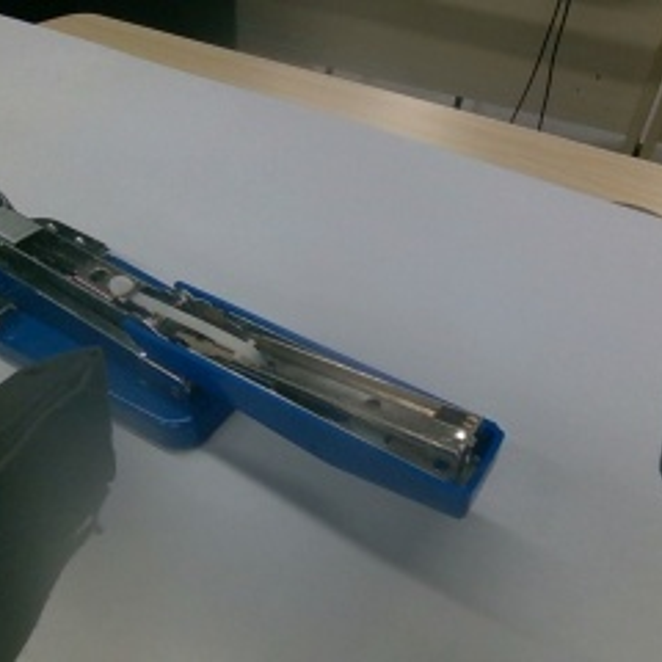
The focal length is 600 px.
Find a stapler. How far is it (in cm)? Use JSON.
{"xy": [219, 359], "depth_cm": 17.2}
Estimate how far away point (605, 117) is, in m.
1.299
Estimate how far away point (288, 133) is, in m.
0.344
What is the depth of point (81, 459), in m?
0.077
